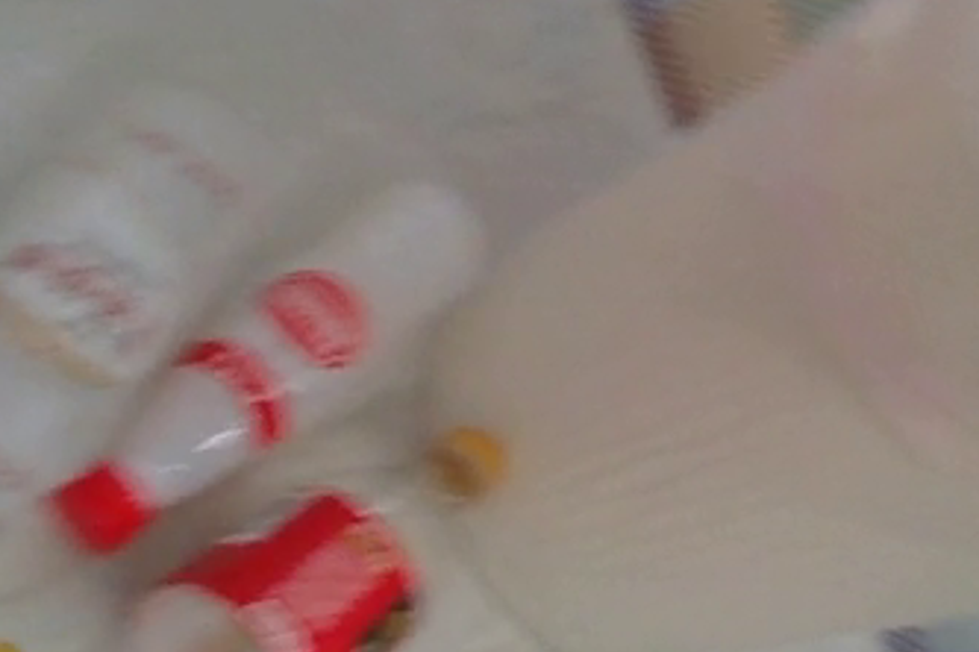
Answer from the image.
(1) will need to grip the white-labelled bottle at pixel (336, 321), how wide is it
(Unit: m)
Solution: 0.049 metres
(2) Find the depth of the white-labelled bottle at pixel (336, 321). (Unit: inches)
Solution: 17.2 inches
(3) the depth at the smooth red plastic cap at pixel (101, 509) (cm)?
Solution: 37.1 centimetres
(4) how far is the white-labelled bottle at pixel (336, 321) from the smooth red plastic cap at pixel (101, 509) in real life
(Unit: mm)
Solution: 106 millimetres
